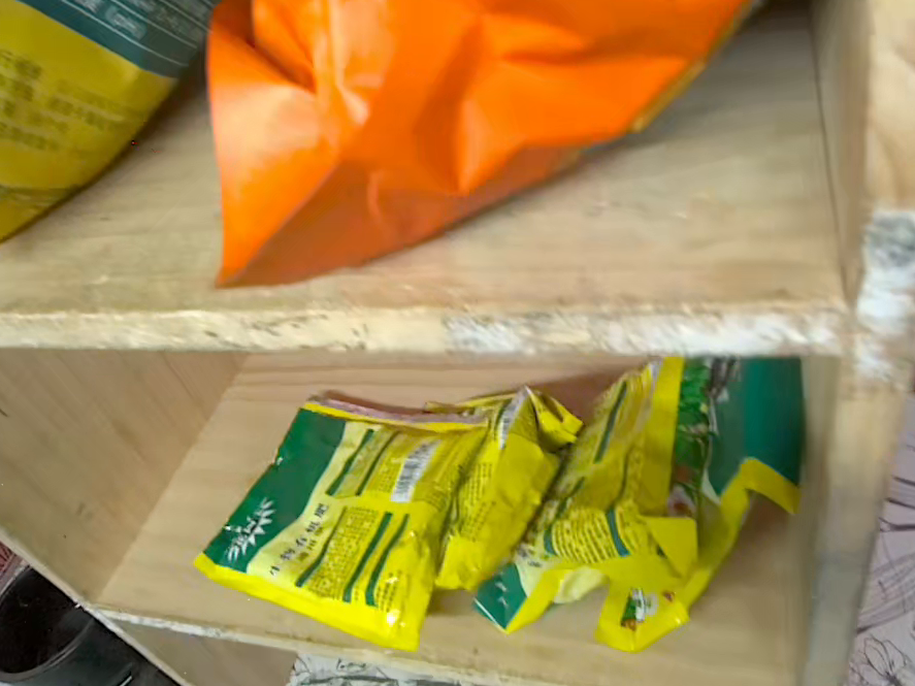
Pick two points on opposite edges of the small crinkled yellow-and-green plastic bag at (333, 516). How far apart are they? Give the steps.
Real size ≈ 12.0 cm
Endpoints: (303, 612), (370, 406)
Size in the image = √((370 - 303)² + (612 - 406)²) = 217 px
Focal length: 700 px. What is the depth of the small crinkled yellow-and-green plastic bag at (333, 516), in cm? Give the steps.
Distance from the camera = focal length · real size / size in the image = 700 · 12.0 / 217 = 38.7 cm
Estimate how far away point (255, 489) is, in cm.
41.5
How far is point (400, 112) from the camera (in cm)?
13.1
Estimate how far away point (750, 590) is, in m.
0.315
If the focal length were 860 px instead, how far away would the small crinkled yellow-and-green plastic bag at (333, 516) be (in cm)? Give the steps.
Distance from the camera = focal length · real size / size in the image = 860 · 12.0 / 217 = 47.6 cm
